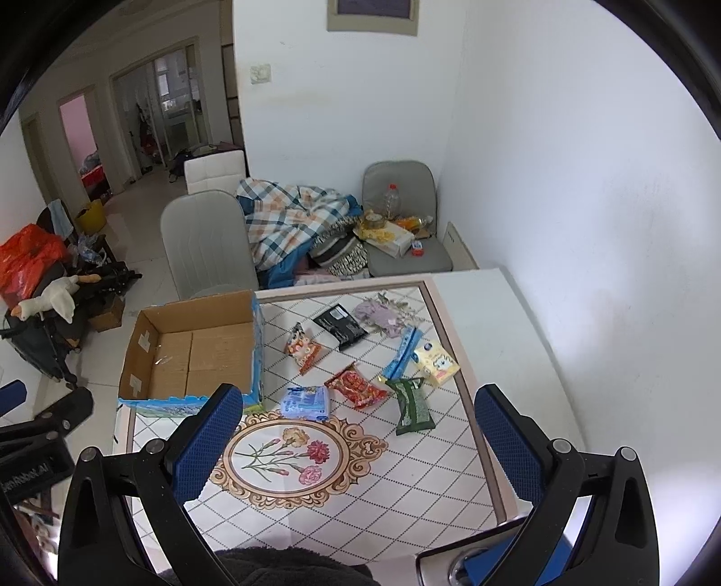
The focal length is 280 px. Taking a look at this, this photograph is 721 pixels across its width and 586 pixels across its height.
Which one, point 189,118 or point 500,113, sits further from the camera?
point 189,118

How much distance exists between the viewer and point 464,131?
961mm

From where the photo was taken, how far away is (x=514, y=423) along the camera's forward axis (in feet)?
0.25

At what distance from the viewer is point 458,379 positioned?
58.2cm

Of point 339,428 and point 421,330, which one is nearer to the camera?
point 339,428

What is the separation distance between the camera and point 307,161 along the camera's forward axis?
1.18 meters

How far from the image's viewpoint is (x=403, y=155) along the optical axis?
3.924 feet

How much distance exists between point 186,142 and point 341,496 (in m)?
4.71

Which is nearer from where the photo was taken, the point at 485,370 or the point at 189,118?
the point at 485,370

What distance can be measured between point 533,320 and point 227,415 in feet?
2.80

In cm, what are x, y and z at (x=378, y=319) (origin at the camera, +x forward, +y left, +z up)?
(64.6, -4.9, -3.1)

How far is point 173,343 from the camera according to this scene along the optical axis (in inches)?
23.57

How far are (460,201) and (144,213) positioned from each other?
10.672 ft

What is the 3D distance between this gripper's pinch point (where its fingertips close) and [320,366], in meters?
0.48

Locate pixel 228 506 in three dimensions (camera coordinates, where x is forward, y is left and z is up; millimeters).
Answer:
(386, 245, -382)

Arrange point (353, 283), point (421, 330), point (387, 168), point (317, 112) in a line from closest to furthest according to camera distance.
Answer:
point (421, 330)
point (353, 283)
point (317, 112)
point (387, 168)

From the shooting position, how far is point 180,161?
2876 millimetres

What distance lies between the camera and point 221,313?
612 millimetres

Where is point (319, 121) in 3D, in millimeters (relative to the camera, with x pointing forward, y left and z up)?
(1036, 170, 825)

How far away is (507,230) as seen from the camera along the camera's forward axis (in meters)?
0.82

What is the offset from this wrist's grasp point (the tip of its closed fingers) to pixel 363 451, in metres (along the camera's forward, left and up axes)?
(0.352, -0.010, -0.241)

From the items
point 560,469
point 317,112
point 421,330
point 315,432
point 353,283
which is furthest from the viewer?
point 317,112

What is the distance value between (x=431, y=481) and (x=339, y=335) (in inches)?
14.74

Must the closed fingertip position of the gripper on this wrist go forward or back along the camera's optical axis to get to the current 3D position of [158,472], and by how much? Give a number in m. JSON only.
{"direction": "back", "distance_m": 0.077}

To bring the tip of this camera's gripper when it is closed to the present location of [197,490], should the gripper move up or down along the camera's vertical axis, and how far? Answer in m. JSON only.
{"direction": "down", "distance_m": 0.022}

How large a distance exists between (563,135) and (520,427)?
787 mm

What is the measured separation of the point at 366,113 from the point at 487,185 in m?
0.62
